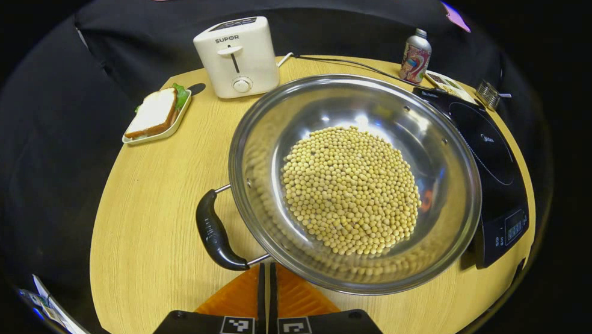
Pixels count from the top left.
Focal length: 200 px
1. Tell me: the table @ [153, 207] or the surface at [136, 155], which is nearer the camera?
table @ [153, 207]
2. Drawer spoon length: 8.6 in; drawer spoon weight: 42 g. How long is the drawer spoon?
8.6 in
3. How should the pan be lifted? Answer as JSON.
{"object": "pan", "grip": "black handle", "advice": "keep it level and move slowly so the beans don't spill"}
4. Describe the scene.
A large shiny metal pan full of pale yellow beans sits on a light wooden table. Around it are a toaster, a sandwich on a small dish, a bottle and a black cooktop. The surroundings are draped in dark fabric.
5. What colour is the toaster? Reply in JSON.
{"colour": "white"}
